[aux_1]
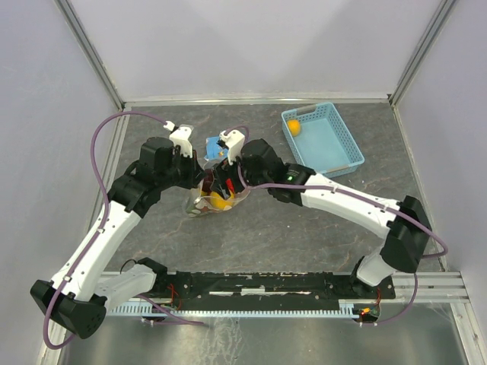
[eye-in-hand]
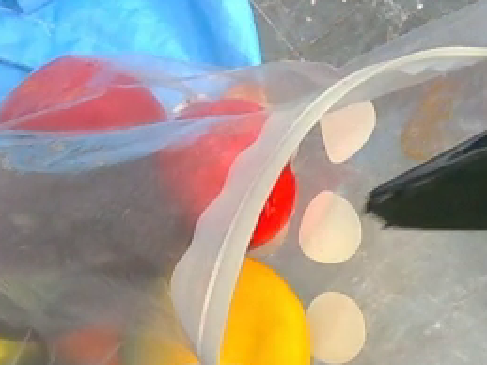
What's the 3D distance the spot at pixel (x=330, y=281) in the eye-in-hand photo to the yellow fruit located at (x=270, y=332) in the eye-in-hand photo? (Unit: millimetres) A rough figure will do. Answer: 29mm
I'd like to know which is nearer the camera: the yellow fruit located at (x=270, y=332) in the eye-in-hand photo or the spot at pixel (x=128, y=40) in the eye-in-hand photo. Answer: the yellow fruit located at (x=270, y=332) in the eye-in-hand photo
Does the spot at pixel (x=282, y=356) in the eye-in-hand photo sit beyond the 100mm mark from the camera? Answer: yes
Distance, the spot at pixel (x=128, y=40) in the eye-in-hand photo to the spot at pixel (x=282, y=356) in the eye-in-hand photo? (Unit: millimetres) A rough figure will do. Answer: 202mm
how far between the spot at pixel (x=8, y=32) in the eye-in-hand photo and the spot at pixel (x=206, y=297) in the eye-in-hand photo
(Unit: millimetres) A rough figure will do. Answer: 287mm
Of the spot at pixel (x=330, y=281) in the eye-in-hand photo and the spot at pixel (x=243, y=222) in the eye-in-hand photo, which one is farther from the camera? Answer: the spot at pixel (x=330, y=281) in the eye-in-hand photo
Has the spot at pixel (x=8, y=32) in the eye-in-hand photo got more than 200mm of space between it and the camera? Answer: yes
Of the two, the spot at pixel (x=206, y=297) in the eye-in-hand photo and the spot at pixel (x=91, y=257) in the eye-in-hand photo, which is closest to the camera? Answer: the spot at pixel (x=206, y=297) in the eye-in-hand photo
